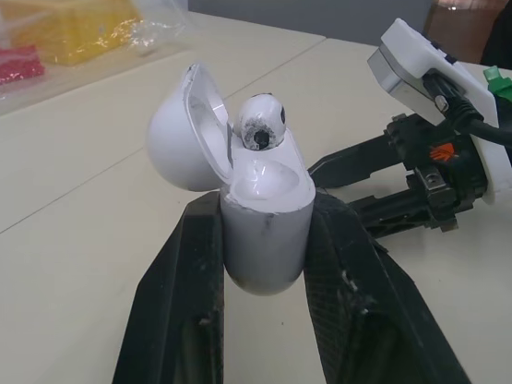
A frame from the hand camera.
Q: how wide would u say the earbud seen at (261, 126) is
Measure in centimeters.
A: 1.1
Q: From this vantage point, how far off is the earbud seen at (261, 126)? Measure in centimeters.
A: 8.3
